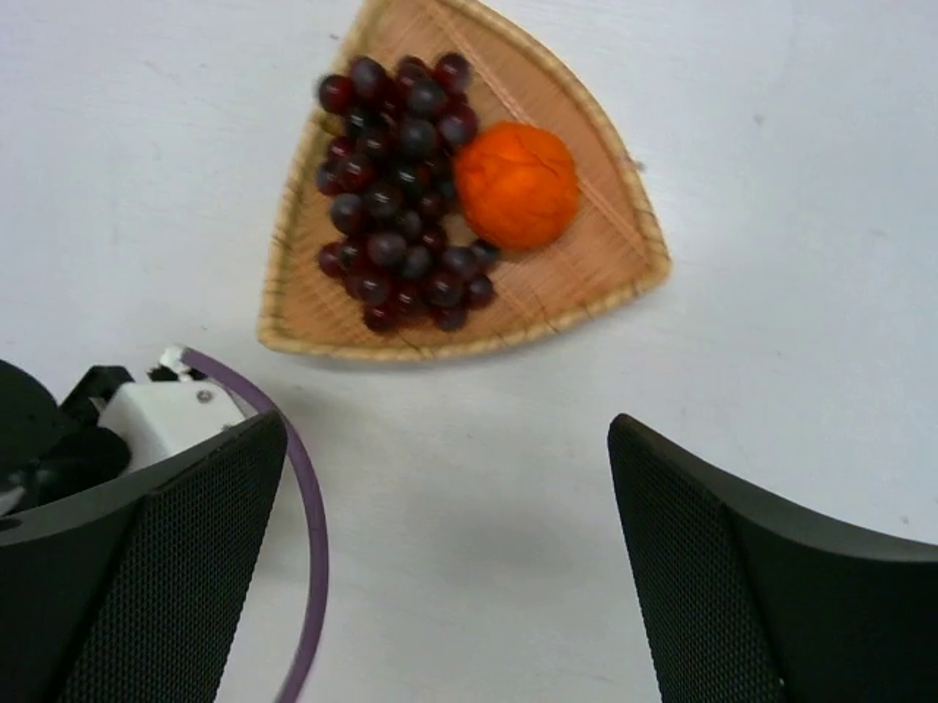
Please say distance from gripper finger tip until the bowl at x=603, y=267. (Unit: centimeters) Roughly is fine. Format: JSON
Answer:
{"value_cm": 20}
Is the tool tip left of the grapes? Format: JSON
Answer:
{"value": false}
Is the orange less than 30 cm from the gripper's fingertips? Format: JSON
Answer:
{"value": true}
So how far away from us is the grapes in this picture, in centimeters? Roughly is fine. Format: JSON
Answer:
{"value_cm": 28}
